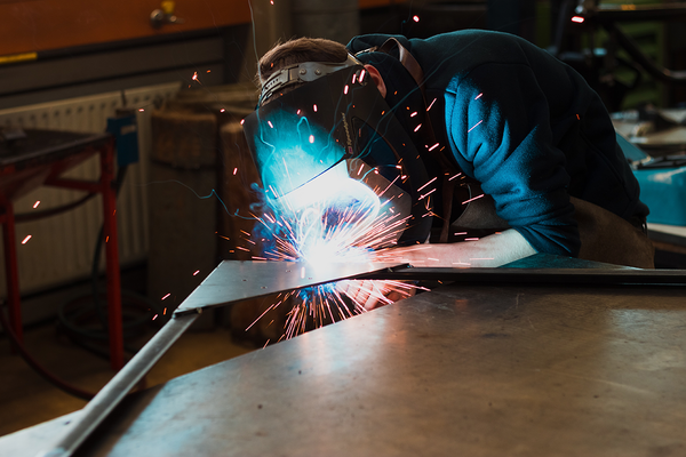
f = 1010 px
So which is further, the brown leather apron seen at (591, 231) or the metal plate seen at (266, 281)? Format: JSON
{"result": "brown leather apron"}
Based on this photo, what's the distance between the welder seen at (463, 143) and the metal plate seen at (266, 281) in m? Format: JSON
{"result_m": 0.48}
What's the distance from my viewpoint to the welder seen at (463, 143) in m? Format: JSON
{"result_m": 1.78}
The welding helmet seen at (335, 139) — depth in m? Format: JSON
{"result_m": 1.67}
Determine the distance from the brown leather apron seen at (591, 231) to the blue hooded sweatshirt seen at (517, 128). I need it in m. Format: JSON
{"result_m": 0.30}
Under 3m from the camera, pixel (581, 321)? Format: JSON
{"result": true}
